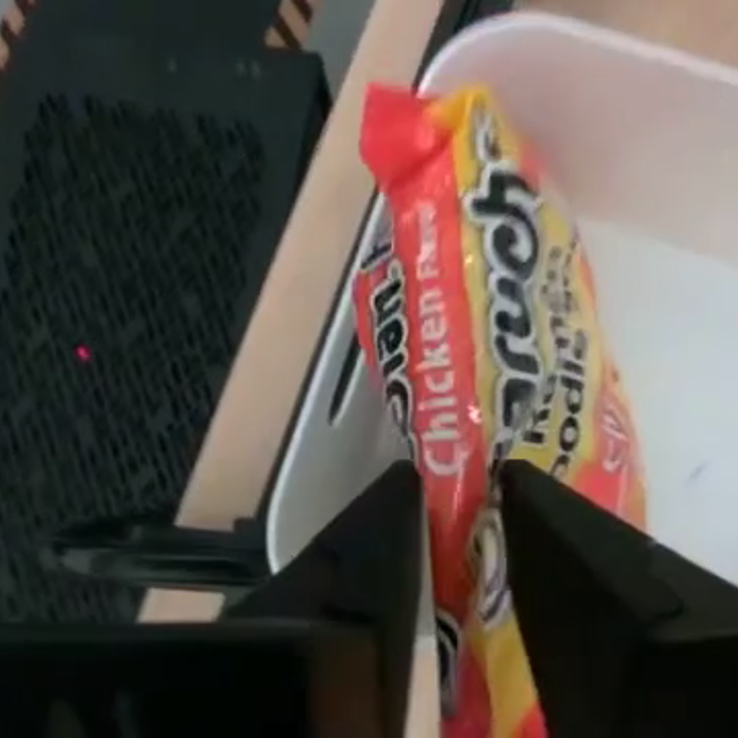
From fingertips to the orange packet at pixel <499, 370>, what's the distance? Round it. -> My estimate: 2 cm.
